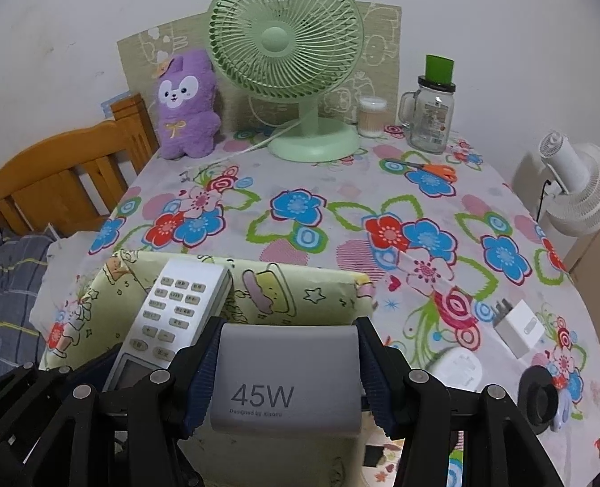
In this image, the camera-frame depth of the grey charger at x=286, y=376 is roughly 9.4 centimetres.
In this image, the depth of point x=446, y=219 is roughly 33.3 centimetres.
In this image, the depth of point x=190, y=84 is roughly 42.1 centimetres.
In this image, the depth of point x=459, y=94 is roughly 49.8 centimetres.
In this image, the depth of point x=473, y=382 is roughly 17.0 centimetres.
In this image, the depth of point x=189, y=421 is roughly 6.3 centimetres.
